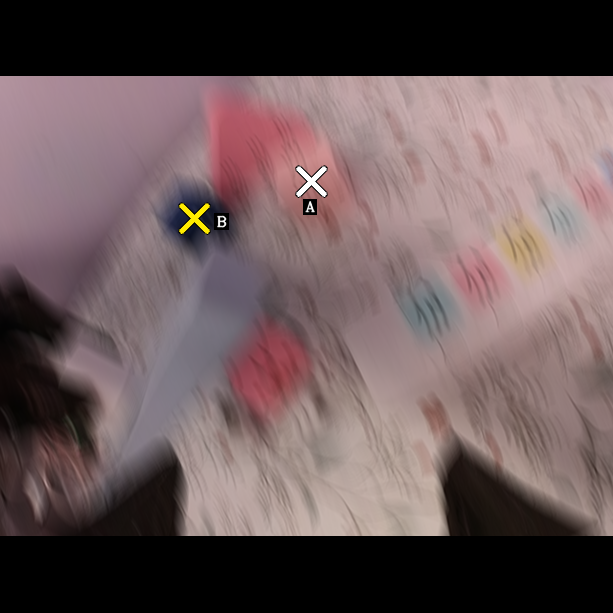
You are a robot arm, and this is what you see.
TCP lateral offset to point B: 12.3 cm left
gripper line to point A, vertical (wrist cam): 6.8 cm up
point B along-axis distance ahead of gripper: 27.8 cm
